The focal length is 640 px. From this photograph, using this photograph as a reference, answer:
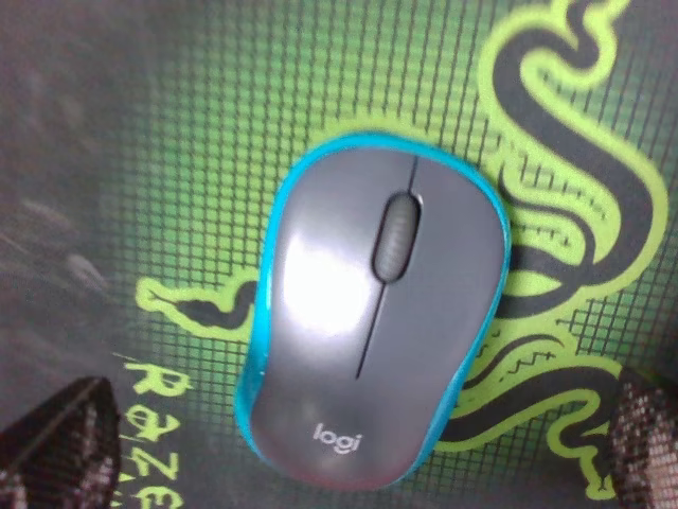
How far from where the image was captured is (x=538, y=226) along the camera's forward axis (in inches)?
6.65

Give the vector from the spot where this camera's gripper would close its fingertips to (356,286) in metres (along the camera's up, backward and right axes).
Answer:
(0.023, -0.026, 0.001)

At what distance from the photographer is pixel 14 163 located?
0.566 feet

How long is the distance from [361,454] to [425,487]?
0.06 meters

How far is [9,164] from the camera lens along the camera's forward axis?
0.17 meters

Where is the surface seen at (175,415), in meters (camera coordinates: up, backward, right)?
(-0.049, -0.200, -0.051)

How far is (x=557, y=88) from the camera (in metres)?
0.16

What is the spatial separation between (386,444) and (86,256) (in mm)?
97

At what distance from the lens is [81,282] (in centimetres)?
18.4

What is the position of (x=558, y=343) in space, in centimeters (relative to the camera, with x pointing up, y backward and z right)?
(-2.5, -18.1, 6.1)

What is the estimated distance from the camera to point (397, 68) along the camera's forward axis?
0.512ft

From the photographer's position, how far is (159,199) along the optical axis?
0.17 m

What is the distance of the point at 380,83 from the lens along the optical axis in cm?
15.8

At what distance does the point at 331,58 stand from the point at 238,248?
5.6 cm

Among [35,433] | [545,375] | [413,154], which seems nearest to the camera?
[35,433]

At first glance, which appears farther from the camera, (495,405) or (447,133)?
(495,405)

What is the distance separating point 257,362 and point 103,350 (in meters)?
0.06

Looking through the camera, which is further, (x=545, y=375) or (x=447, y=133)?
(x=545, y=375)

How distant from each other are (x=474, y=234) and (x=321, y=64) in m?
0.06

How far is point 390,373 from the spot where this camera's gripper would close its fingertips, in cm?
3.2

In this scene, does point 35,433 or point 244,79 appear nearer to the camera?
point 35,433

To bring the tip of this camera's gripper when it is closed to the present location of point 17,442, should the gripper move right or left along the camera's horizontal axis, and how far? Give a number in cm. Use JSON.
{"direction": "left", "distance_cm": 4.7}

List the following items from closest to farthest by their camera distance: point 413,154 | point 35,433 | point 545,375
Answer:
point 35,433 → point 413,154 → point 545,375

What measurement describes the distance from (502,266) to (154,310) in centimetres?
9.9

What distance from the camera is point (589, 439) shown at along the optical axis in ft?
0.63

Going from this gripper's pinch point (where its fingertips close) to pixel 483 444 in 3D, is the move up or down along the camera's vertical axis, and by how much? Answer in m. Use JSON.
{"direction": "down", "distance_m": 0.027}

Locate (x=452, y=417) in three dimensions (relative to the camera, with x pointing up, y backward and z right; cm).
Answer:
(-4.8, -19.3, 3.3)
